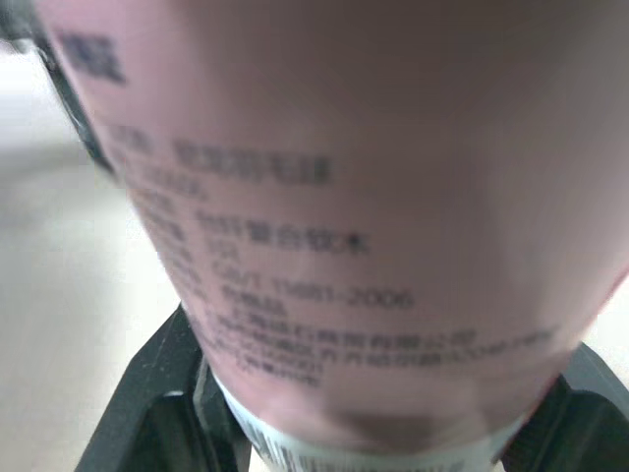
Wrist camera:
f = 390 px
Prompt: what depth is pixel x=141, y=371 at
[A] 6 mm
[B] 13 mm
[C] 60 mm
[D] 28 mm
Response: C

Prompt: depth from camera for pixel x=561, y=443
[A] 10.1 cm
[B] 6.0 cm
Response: B

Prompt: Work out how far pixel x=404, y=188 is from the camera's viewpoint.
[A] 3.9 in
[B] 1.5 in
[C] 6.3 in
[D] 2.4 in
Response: B

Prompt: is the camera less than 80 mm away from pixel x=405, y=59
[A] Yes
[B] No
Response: A

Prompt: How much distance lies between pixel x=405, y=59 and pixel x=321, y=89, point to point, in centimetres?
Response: 0.8 cm

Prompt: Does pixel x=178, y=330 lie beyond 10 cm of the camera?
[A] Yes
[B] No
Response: B

